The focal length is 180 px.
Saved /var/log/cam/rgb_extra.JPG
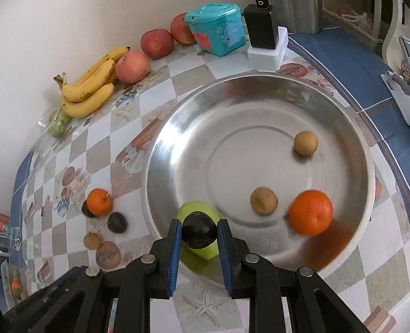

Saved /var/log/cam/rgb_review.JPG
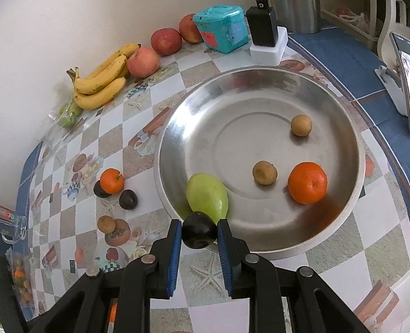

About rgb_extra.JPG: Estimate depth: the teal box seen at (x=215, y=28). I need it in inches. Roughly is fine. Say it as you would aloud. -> nine inches
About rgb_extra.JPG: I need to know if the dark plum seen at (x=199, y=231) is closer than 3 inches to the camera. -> no
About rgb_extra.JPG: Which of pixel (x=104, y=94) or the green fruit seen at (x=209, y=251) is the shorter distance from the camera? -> the green fruit seen at (x=209, y=251)
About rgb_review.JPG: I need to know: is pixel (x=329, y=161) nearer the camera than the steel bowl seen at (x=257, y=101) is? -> yes
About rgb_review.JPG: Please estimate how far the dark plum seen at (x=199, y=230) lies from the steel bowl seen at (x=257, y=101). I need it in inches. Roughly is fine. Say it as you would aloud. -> seven inches
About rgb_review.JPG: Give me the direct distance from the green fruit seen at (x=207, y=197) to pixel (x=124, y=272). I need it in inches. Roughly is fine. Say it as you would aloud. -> four inches
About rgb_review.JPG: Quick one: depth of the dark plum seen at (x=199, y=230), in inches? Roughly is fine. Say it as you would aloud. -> five inches
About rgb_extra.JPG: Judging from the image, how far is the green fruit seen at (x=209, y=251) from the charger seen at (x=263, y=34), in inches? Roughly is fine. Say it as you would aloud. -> eleven inches
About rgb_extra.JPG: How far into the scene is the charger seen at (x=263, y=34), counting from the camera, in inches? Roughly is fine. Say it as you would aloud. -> seven inches
